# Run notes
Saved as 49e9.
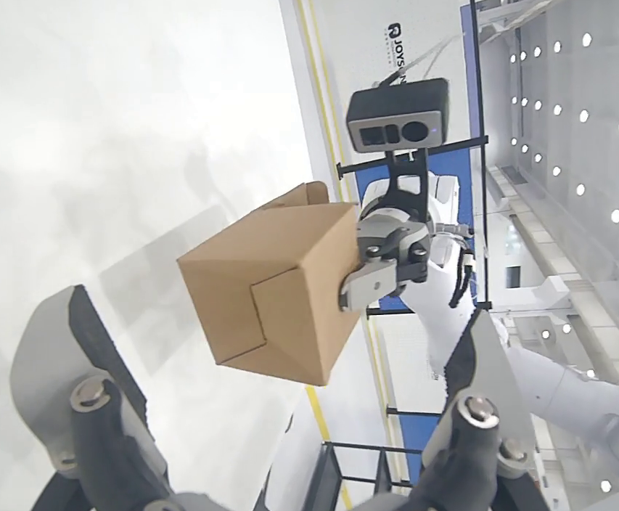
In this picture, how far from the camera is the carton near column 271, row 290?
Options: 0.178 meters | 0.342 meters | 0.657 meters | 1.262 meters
0.178 meters
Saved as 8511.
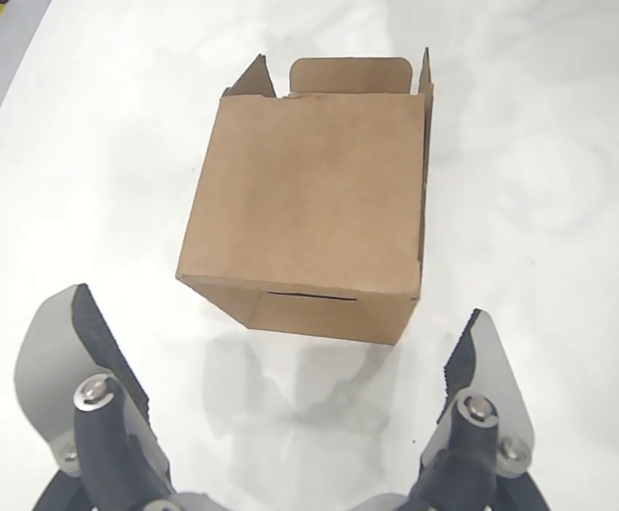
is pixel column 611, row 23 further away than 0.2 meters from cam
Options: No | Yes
Yes
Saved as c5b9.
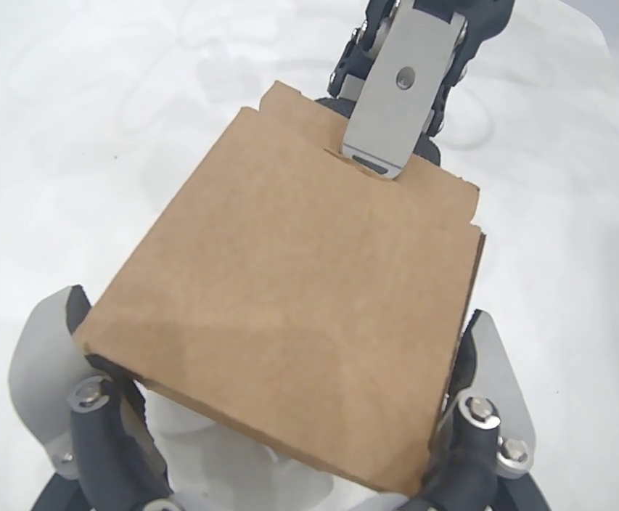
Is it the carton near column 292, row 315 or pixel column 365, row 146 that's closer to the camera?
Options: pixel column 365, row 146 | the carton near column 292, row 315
the carton near column 292, row 315
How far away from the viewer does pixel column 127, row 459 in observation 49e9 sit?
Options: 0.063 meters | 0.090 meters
0.063 meters
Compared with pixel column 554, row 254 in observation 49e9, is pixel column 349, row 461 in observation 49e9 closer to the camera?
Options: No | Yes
Yes
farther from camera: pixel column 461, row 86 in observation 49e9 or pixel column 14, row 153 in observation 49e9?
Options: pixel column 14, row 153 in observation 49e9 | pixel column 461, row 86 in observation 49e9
pixel column 461, row 86 in observation 49e9
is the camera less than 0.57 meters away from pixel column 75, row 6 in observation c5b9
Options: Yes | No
Yes
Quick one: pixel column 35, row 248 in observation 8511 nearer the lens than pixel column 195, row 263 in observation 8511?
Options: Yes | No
No
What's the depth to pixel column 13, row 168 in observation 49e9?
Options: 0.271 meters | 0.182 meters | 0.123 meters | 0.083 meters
0.182 meters
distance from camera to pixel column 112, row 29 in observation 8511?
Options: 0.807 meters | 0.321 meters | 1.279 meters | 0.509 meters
0.321 meters
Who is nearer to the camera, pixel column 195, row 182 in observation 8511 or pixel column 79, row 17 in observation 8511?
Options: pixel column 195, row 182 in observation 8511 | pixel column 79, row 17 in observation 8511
pixel column 195, row 182 in observation 8511
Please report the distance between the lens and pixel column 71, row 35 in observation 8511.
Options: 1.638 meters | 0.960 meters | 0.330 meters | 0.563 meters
0.330 meters
